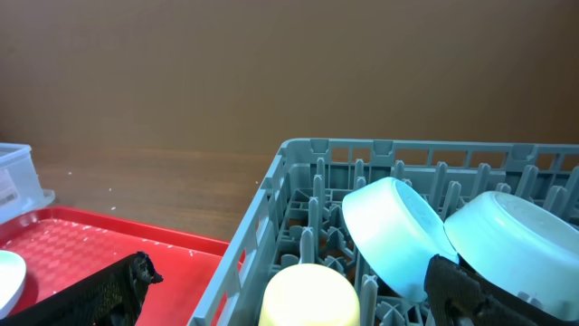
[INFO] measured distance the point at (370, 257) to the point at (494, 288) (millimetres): 182
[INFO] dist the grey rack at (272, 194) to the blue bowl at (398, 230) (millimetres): 156
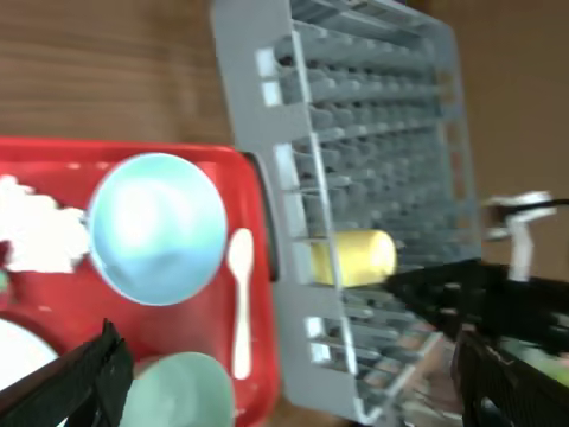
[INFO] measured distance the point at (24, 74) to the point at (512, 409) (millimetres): 342
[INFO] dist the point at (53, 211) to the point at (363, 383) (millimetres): 406
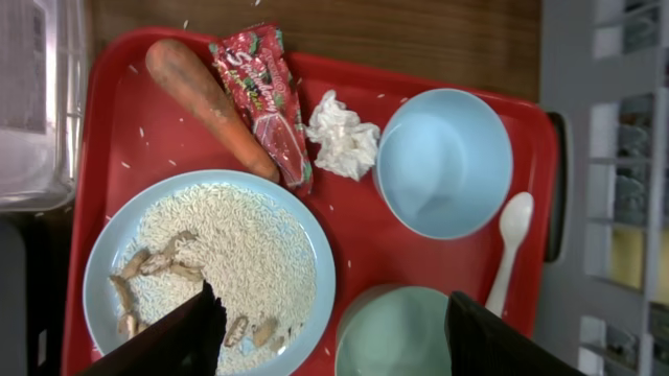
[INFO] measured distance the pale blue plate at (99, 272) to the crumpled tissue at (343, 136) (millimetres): 206
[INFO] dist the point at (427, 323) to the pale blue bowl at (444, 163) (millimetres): 150
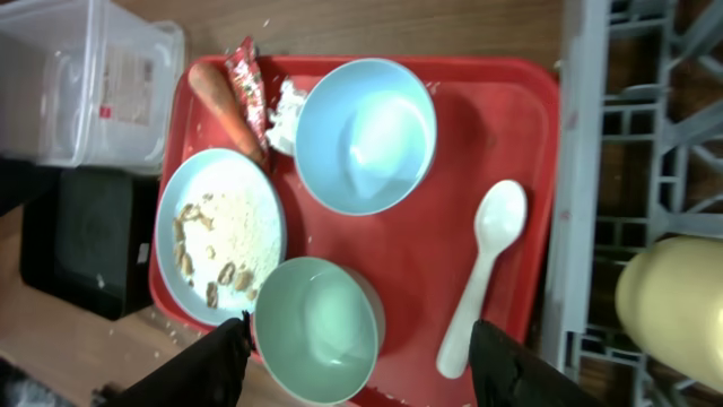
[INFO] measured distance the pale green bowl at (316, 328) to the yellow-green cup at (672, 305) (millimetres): 265
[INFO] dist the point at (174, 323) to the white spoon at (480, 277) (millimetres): 364
